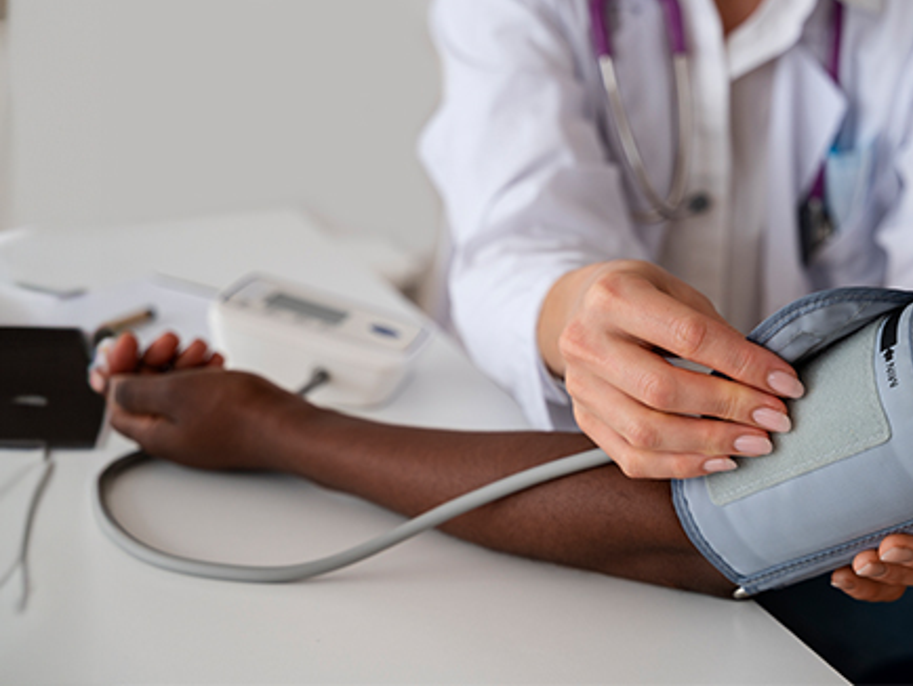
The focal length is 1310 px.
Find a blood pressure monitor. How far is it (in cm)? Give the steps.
Position in the image: (314, 339)
Endpoints: (211, 314), (409, 362)
Span in the image = sqrt((409 - 211)^2 + (362 - 314)^2) = 204 px
Actual span: about 14.5 cm
Distance from the camera = focal length * actual span / span in the image = 1310 * 14.5 / 204 = 93.1 cm
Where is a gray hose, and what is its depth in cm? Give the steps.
Position in the image: (346, 554)
Endpoints: (118, 546), (606, 461)
Span in the image = sqrt((606 - 118)^2 + (546 - 461)^2) = 495 px
Actual span: about 26.5 cm
Distance from the camera = focal length * actual span / span in the image = 1310 * 26.5 / 495 = 70.1 cm
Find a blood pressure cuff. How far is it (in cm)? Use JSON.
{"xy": [842, 449], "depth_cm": 61.1}
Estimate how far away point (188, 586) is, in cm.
69.8
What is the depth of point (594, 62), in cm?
106.4
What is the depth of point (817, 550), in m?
0.646
